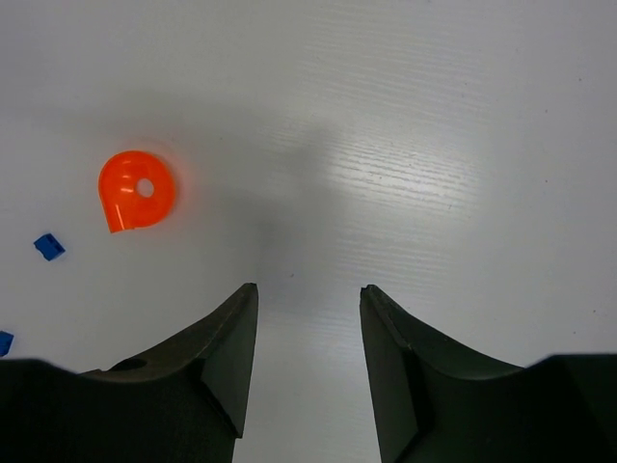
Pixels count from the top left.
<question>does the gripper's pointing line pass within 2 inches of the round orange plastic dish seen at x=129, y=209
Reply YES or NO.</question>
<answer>NO.</answer>
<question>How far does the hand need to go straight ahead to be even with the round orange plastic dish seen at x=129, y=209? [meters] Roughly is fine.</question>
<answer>0.09 meters or so.</answer>
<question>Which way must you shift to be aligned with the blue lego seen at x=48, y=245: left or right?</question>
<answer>The answer is left.</answer>
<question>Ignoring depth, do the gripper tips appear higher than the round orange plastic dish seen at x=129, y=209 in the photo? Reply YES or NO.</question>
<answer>NO.</answer>
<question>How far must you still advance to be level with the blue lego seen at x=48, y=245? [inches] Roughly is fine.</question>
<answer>Roughly 3 inches.</answer>
